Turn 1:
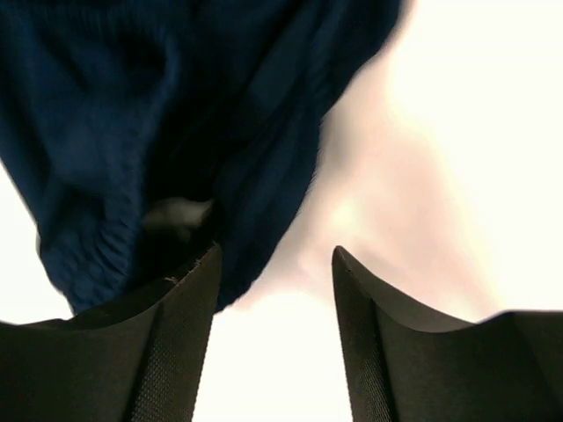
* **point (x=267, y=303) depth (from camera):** 214 mm
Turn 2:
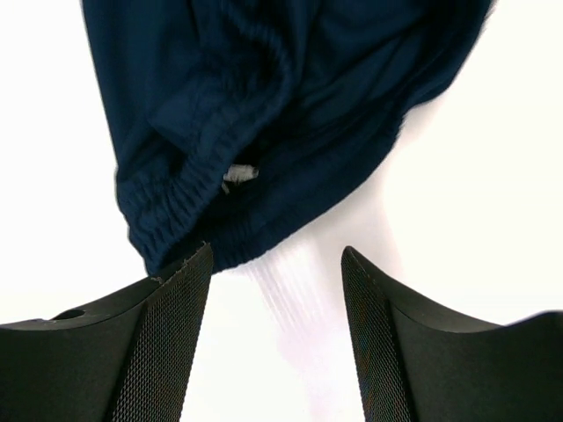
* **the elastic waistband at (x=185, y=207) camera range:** 185 mm
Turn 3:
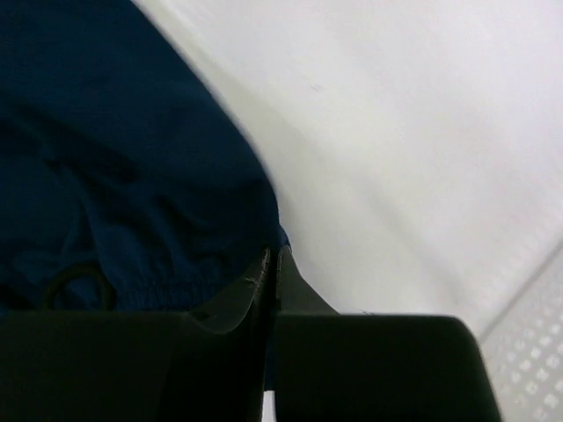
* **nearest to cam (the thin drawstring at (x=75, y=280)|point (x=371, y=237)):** the thin drawstring at (x=75, y=280)
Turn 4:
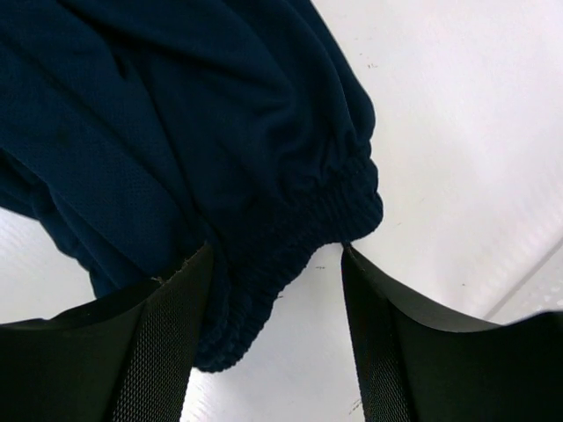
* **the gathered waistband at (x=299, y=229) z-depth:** 178 mm
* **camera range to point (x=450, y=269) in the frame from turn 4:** 275 mm
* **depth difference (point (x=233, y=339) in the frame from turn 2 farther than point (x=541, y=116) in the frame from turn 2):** 53 mm
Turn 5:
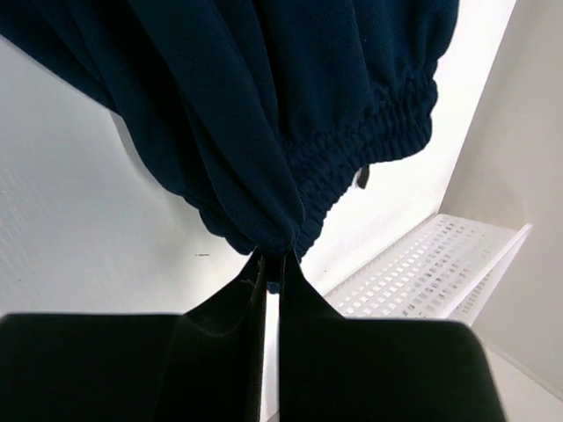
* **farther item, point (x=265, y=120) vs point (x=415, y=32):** point (x=415, y=32)
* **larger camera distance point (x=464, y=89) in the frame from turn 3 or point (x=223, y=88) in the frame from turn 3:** point (x=464, y=89) in the frame from turn 3
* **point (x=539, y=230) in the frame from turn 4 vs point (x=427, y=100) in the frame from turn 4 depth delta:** 57 mm
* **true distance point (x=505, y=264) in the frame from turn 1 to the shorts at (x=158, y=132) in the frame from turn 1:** 193 mm
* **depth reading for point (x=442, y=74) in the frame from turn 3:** 222 mm
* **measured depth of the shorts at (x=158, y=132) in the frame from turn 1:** 154 mm
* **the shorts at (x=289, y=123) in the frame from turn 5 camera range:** 162 mm
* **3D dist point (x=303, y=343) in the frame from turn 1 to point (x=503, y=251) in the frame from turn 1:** 130 mm
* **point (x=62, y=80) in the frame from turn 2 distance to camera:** 206 mm
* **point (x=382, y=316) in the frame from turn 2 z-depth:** 82 mm
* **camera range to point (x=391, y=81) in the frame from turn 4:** 231 mm
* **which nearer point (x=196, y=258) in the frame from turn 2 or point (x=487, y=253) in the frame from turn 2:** point (x=196, y=258) in the frame from turn 2
